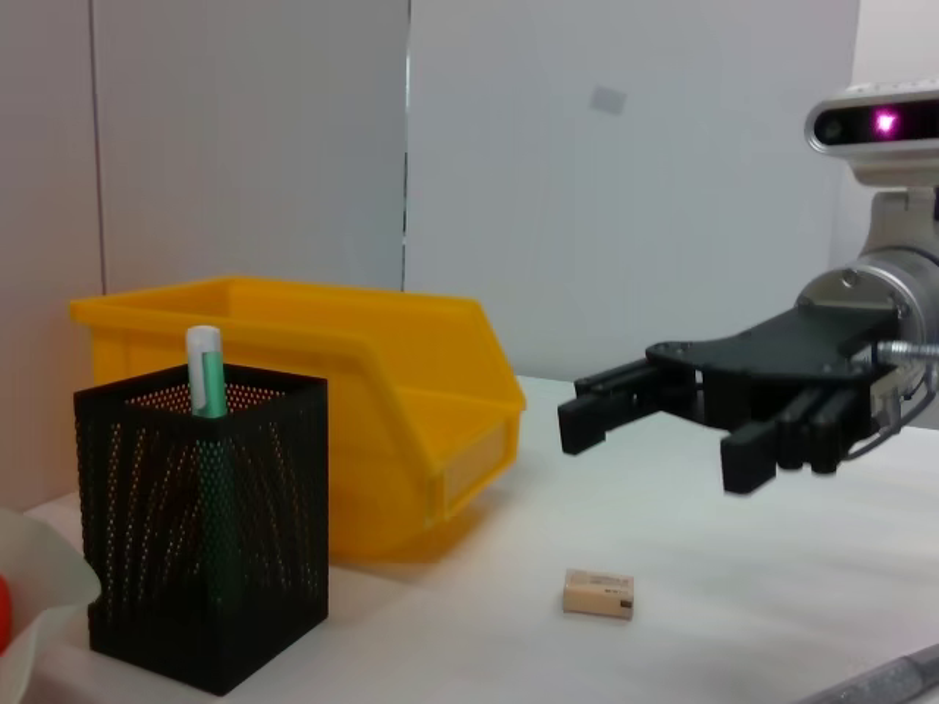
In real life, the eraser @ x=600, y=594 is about 3 centimetres long.
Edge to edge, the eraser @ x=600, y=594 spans 2 centimetres.
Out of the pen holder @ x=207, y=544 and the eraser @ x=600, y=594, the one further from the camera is the eraser.
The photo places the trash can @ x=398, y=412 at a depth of 42 centimetres.
